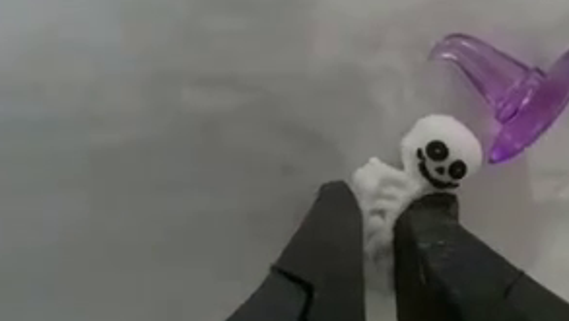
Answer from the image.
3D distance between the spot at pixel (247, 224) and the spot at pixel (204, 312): 1.6 cm
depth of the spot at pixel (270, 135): 10.2 cm
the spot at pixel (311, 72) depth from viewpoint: 10.1 cm
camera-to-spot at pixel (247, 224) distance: 10.5 cm
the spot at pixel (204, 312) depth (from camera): 10.7 cm
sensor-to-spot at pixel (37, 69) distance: 9.6 cm
